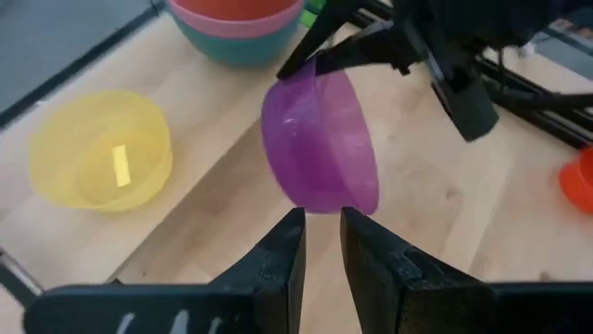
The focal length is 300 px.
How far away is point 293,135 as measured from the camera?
176mm

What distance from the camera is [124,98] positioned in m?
0.293

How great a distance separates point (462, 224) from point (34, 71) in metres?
1.892

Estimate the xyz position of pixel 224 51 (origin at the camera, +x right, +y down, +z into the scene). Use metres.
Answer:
(-0.076, -0.122, 0.307)

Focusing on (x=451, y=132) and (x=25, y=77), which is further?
(x=25, y=77)

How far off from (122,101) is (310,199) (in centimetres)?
23.0

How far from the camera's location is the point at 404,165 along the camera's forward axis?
19.61 inches

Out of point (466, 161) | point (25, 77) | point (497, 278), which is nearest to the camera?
point (497, 278)

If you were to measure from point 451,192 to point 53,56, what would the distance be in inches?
73.59

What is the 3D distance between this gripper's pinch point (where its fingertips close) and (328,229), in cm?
34.3

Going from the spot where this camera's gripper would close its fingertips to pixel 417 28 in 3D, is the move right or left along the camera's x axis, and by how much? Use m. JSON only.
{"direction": "right", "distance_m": 0.055}

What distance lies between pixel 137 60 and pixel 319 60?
27.2 cm

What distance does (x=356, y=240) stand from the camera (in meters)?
0.085

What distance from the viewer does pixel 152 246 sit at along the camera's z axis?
413mm

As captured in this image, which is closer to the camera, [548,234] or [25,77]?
[548,234]

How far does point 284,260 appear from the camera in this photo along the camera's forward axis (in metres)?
0.066

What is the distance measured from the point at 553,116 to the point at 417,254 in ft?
2.167

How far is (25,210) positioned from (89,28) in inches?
68.01

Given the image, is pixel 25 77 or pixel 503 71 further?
pixel 25 77

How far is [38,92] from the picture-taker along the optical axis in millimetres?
1425

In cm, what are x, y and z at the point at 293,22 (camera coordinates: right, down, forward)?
(-0.6, -15.1, 30.6)

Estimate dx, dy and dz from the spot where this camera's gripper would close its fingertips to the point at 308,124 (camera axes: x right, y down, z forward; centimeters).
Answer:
(-0.5, -4.5, 6.2)

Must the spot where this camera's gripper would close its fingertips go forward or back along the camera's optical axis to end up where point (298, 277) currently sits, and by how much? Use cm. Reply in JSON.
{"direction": "back", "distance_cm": 3.6}

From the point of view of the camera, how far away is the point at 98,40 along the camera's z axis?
60.62 inches

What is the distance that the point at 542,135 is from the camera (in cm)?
54.8

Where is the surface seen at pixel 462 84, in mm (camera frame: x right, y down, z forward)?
(91, -47, 166)

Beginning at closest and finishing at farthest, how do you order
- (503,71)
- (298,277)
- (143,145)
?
(298,277)
(143,145)
(503,71)
